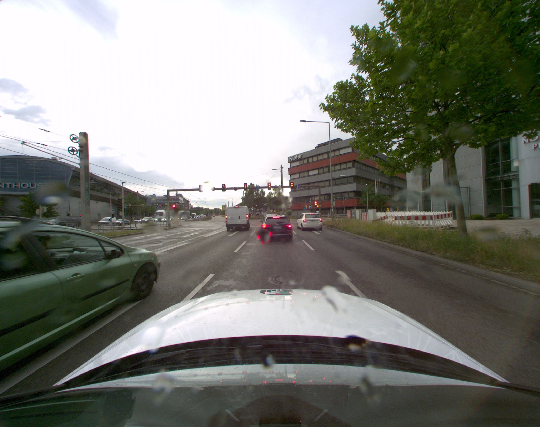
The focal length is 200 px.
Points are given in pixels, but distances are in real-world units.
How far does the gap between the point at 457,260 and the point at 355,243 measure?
4.14 metres

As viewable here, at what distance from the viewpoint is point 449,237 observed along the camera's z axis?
712 cm

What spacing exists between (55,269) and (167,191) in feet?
98.1

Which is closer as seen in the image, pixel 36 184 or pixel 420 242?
pixel 420 242

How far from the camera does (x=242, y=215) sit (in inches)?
705

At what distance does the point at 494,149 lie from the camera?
787 inches

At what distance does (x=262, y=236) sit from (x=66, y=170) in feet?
234

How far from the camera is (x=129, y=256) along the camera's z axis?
3.32 meters

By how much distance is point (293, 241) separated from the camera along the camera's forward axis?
1054 cm

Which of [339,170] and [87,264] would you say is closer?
[87,264]

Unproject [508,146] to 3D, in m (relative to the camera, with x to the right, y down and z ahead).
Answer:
(23.12, -6.41, 19.94)

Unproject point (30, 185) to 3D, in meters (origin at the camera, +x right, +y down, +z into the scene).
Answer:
(-61.87, -6.62, 51.36)

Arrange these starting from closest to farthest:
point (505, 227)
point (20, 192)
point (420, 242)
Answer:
point (420, 242) < point (505, 227) < point (20, 192)

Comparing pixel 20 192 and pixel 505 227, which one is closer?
pixel 505 227

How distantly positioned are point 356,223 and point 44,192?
225 ft

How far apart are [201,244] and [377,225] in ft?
34.4

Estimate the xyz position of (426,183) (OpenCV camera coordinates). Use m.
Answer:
(18.94, -3.56, 25.00)

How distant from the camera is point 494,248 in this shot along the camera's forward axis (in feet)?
17.4

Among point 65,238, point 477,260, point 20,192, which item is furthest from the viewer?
point 20,192

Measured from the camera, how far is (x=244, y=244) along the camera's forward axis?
31.6 ft

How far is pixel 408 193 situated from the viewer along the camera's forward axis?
24.3 meters

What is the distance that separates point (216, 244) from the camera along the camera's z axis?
998 centimetres

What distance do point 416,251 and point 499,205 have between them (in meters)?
19.4
